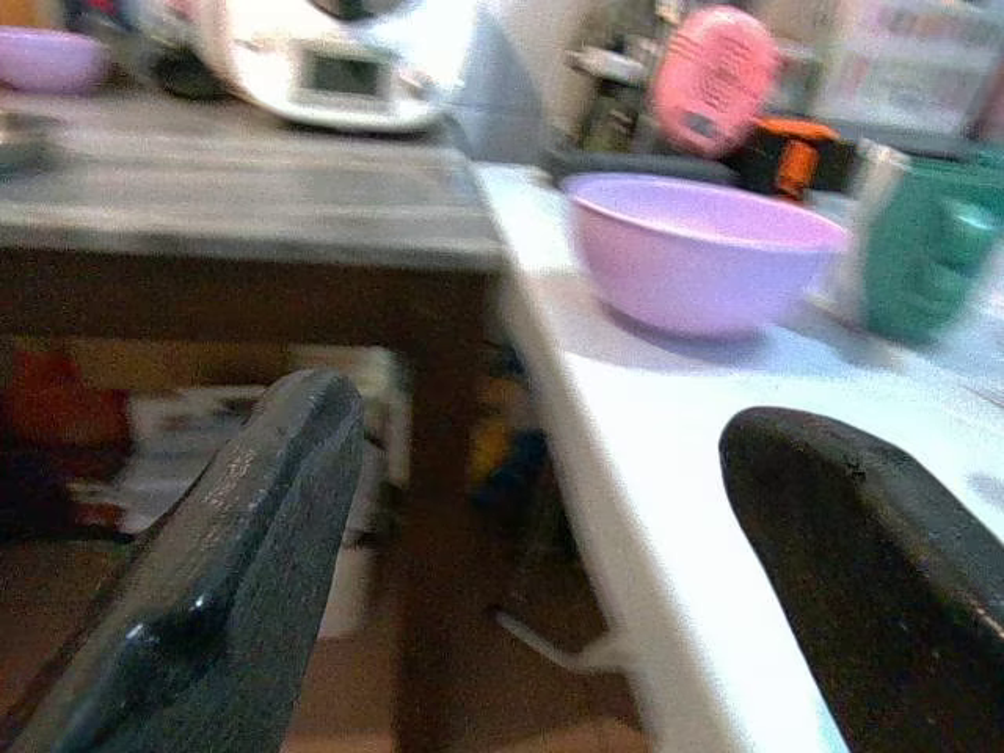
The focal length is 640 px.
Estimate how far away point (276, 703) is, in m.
0.069
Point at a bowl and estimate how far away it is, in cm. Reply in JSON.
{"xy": [697, 251], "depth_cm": 27.5}
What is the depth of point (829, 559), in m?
0.076
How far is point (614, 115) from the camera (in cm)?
82.3
